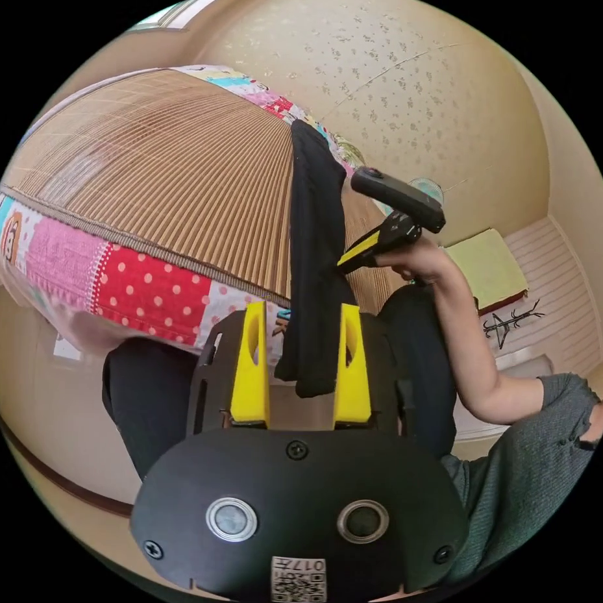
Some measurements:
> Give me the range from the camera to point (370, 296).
Its depth is about 435 mm.
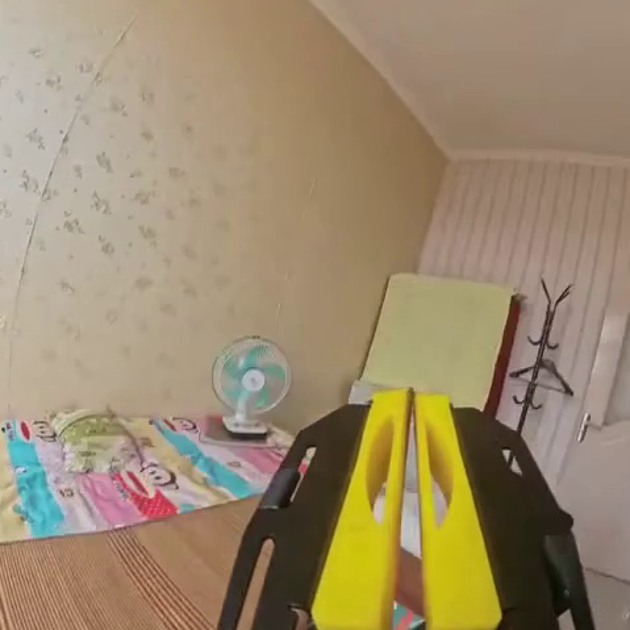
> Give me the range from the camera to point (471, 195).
Its depth is about 2880 mm.
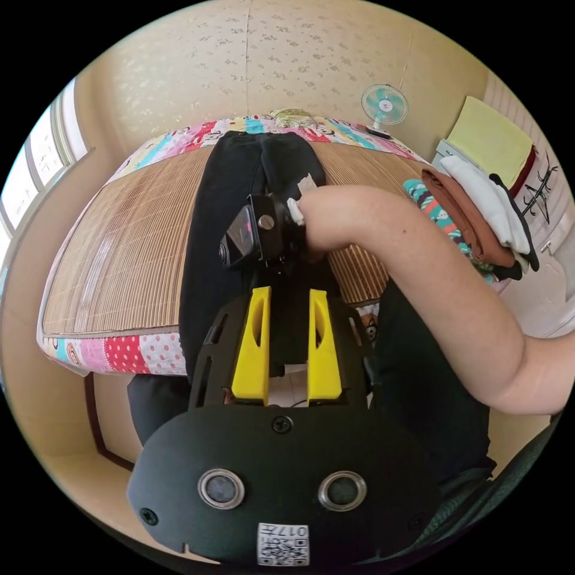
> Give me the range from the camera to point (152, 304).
Its depth is about 249 mm.
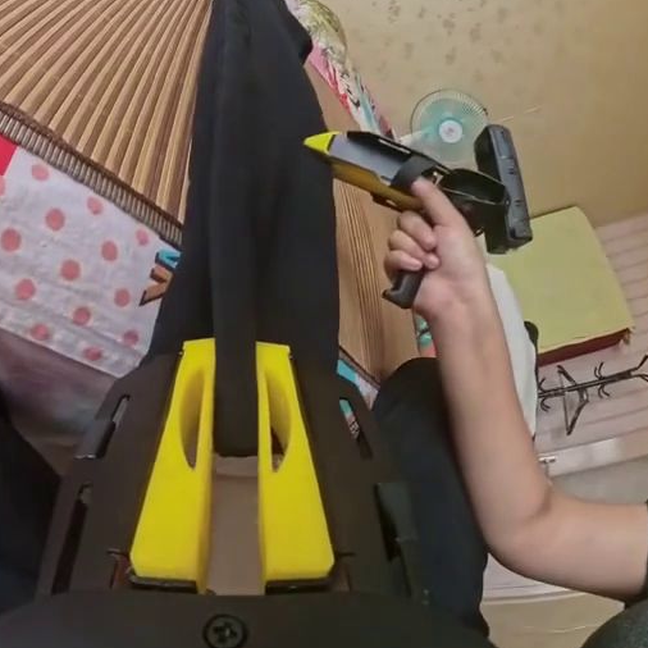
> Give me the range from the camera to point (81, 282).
Its depth is about 138 mm.
